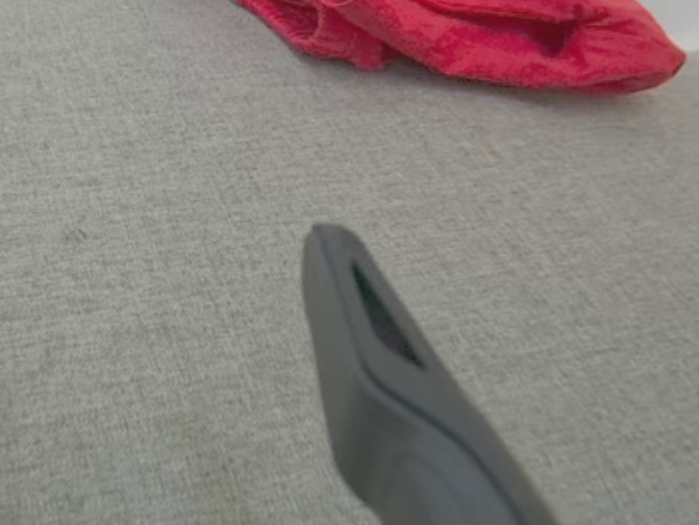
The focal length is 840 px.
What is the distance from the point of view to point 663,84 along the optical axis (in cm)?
34.3

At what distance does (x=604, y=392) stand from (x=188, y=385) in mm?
101

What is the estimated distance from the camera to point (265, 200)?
241 mm

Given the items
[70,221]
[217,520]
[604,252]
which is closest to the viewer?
[217,520]

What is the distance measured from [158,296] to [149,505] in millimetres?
52

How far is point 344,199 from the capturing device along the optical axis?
0.248 meters

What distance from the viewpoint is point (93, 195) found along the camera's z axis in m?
0.225

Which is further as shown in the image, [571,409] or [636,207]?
[636,207]

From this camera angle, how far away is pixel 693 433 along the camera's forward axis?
226 mm

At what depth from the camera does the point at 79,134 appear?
0.797 feet

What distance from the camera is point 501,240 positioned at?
0.254 metres

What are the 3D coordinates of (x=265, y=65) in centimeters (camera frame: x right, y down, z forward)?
(-2.8, -6.8, 29.2)

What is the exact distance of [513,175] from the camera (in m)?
0.277

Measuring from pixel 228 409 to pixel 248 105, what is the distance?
0.113m

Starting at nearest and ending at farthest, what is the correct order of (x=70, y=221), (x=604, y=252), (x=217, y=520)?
(x=217, y=520) < (x=70, y=221) < (x=604, y=252)

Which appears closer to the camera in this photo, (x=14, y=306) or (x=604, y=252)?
(x=14, y=306)

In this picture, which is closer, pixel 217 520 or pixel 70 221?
pixel 217 520

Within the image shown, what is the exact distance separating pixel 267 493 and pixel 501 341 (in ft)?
0.247

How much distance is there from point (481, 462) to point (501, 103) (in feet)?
0.786

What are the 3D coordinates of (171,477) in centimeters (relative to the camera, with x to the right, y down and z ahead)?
(-3.7, 4.5, 18.1)

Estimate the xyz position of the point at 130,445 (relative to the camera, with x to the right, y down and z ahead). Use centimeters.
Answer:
(-4.7, 4.0, 18.3)

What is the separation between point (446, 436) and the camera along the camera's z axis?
8.3cm

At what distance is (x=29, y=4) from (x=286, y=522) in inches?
8.42
